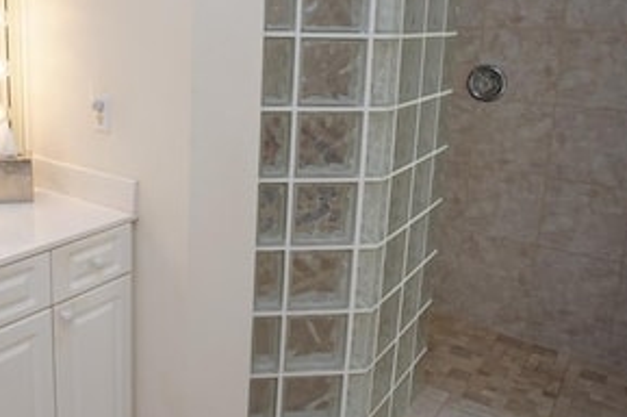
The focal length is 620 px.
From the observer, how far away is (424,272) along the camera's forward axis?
2.44m

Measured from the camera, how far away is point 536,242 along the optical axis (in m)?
3.01

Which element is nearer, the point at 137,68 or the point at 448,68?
the point at 137,68

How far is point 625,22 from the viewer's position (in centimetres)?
264

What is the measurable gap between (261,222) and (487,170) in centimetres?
151

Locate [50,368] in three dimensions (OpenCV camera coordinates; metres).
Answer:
(-0.70, 0.43, 1.61)

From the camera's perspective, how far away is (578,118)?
281cm

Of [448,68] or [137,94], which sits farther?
[448,68]

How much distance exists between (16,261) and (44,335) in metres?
0.24

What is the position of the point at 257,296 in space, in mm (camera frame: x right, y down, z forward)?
(-180, 255, 1886)

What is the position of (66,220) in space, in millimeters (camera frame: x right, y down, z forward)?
(-708, 38, 1686)

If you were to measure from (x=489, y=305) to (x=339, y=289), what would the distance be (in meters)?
1.40

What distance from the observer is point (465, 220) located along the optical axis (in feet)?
10.2

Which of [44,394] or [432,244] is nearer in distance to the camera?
[44,394]

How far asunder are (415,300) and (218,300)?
2.81ft

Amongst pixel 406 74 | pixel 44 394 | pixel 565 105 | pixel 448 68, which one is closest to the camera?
pixel 44 394

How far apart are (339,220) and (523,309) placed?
152 cm

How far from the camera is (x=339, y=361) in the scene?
203 centimetres

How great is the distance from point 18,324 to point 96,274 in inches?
10.9

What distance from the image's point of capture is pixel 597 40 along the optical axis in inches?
106

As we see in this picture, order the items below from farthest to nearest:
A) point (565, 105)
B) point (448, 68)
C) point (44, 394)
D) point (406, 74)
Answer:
point (565, 105)
point (448, 68)
point (406, 74)
point (44, 394)

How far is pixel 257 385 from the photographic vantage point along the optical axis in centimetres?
198

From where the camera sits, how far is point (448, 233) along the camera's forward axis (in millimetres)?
3156
